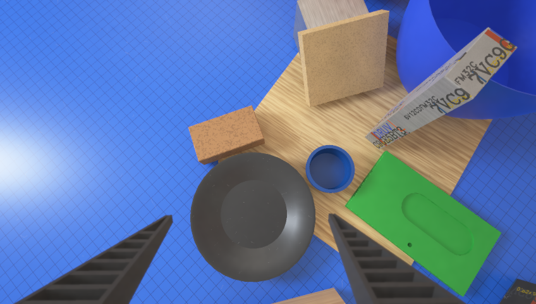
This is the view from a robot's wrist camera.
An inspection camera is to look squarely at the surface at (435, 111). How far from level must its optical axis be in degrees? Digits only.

0

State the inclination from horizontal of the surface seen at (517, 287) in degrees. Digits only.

90

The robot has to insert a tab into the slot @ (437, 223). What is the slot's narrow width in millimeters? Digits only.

37

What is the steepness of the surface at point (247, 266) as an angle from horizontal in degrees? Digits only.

31

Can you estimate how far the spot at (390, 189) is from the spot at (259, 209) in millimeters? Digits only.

164

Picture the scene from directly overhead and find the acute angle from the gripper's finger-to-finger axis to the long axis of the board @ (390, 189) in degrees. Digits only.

39

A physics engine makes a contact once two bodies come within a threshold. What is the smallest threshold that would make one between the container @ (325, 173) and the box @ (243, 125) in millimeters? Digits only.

59

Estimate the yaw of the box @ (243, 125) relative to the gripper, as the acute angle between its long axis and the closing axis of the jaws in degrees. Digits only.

19

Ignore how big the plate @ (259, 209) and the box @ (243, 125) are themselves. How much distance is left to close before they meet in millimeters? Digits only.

7

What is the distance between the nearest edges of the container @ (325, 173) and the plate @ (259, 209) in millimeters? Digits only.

4

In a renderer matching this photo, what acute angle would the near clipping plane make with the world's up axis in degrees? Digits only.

78

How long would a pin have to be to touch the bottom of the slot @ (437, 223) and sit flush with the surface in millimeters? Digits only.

3

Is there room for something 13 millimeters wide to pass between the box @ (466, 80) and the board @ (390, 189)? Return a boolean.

False

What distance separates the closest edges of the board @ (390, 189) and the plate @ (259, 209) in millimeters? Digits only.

42

